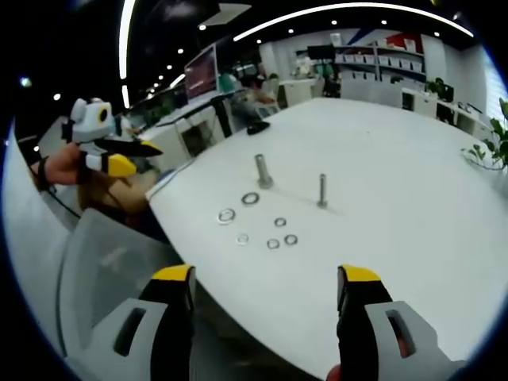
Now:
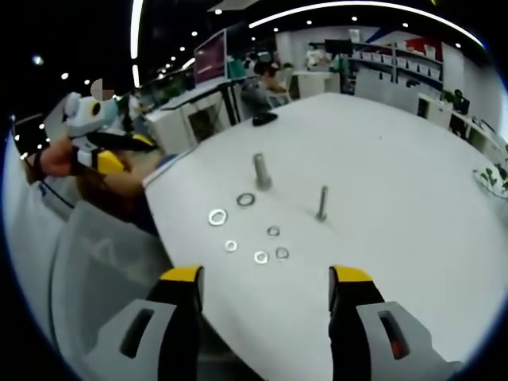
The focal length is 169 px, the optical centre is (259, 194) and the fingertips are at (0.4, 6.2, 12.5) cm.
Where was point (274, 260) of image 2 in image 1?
[284, 246]
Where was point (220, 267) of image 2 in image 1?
[233, 259]
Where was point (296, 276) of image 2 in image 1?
[306, 258]
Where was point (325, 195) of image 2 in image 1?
[324, 183]
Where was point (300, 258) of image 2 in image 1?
[307, 243]
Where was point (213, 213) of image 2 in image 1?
[221, 213]
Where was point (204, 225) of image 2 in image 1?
[213, 224]
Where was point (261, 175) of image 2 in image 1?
[263, 175]
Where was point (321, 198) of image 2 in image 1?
[321, 186]
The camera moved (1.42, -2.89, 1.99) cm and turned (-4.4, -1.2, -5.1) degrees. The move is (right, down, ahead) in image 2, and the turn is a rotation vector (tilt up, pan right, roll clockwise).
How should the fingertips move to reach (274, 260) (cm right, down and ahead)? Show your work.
In image 1: (284, 246)
Lens distortion: small
Without the rotation = (284, 246) rotated by (4.4, 1.2, 5.1) degrees = (283, 234)
Parallax in y = 234 - 260 = -26 px
Pixels from centre = 234 - 194 = 40 px
Depth = (focal length * move down - pixels from centre * move ahead) / parallax = (169 * (-2.89) - 40 * 1.99) / (-26) = (-488.41 - 79.6) / (-26) = -568.01 / (-26) = 21.8 cm
Right of the camera: about 2.0 cm
Down from the camera: about 9.1 cm
Offset = (right, down, depth) - fingertips = (2.0, 9.1, 21.8) - (0.4, 6.2, 12.5) = (1.6, 2.9, 9.3) cm
Would closing now pinch that exact spot? no
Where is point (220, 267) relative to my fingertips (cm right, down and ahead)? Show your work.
In image 1: (233, 259)
Lens distortion: too large to triangulate
Depth by eye: about 21.3 cm
Right of the camera: about -5.5 cm
Down from the camera: about 10.2 cm
Offset = (right, down, depth) - fingertips = (-5.5, 10.2, 21.3) - (0.4, 6.2, 12.5) = (-5.9, 4.0, 8.8) cm
Would closing now pinch that exact spot? no
